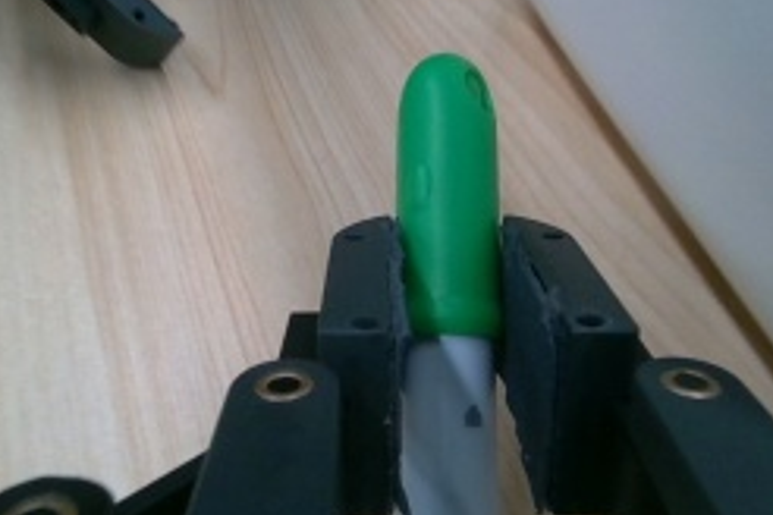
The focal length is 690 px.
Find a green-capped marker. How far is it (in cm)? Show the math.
Pixel: (444, 124)
Edges: (397, 196), (498, 196)
Size in pixels = 498 - 397 = 101 px
Actual size ≈ 1.6 cm
Depth = focal length * actual size / size in pixels = 690 * 1.6 / 101 = 10.9 cm
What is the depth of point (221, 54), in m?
0.20
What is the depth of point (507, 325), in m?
0.10
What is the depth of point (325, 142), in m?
0.17
